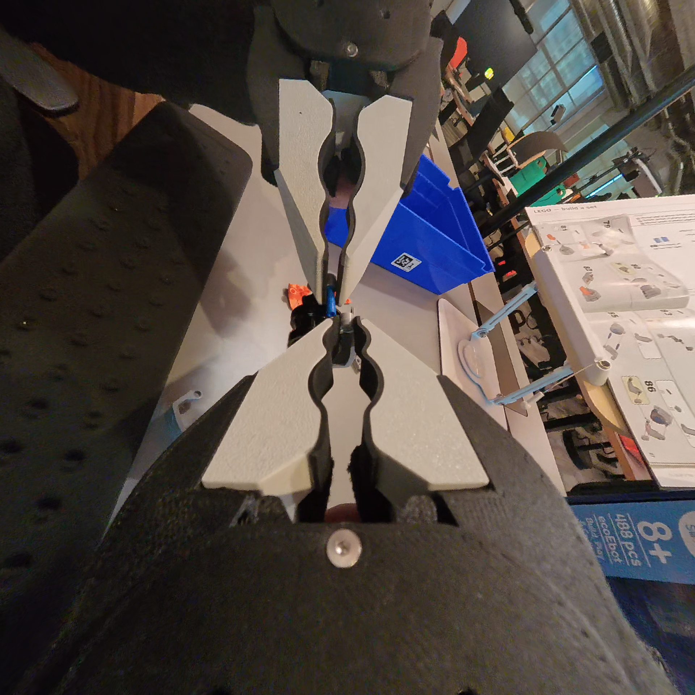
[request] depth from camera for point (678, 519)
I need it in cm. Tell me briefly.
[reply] Relative to the camera, point (678, 519) sits at a depth of 25.0 centimeters.
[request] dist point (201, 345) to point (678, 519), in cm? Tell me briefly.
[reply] The real-world distance between point (201, 345) and point (678, 519) is approximately 42.8 centimeters.
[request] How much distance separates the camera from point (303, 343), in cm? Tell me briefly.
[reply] Point (303, 343) is at a depth of 11.0 centimeters.
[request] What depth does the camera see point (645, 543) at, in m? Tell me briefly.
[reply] From the lens, point (645, 543) is about 0.261 meters away.
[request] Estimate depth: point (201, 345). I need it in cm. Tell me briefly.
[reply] From the lens, point (201, 345) is about 23.3 centimeters away.
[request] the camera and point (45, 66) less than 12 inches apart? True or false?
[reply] false
